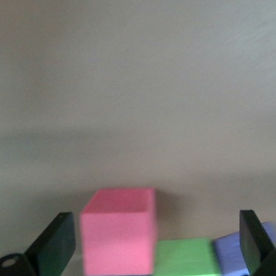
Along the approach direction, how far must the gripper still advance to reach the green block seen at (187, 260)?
9.7 cm.
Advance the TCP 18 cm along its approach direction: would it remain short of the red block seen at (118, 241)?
No.
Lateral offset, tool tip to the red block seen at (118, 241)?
3.9 cm to the left.
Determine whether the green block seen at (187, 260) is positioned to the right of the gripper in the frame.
Yes.
